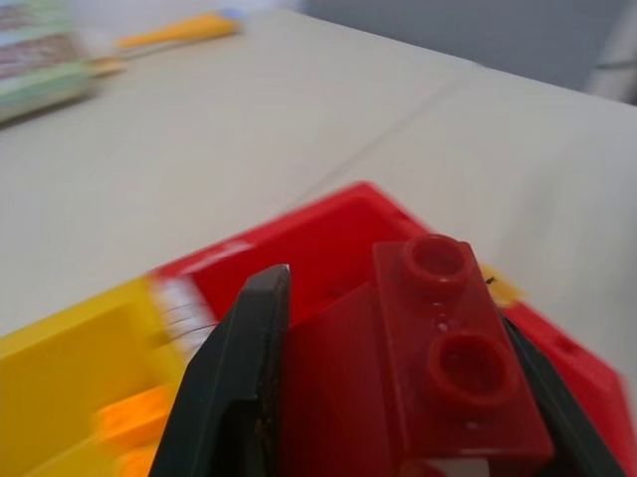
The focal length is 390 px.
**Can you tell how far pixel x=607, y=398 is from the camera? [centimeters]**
11.4 centimeters

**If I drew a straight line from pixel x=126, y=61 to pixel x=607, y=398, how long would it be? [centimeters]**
53.7 centimeters

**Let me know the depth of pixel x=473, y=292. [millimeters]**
68 millimeters

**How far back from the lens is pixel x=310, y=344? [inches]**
3.1 inches

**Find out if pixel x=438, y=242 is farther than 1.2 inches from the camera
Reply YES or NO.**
YES

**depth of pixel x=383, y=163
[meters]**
0.327 meters

